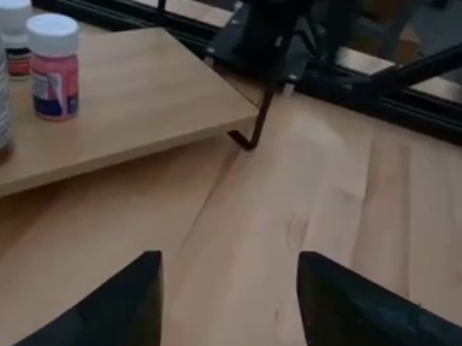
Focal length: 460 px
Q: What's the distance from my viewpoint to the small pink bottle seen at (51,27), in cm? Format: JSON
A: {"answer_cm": 34.2}
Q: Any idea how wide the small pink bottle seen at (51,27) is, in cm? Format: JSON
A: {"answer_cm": 3.5}
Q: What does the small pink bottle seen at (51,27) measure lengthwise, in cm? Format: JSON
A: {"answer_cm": 8.1}
